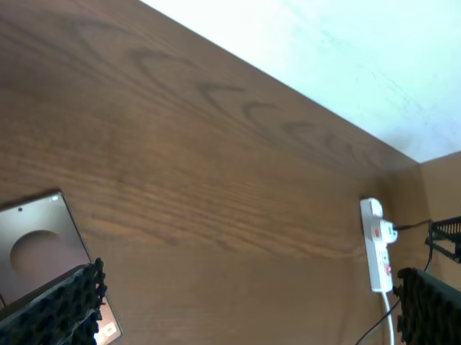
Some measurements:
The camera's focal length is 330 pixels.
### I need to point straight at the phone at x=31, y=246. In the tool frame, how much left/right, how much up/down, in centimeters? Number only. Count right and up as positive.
-21.4, -12.4

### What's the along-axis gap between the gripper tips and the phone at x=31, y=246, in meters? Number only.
0.168

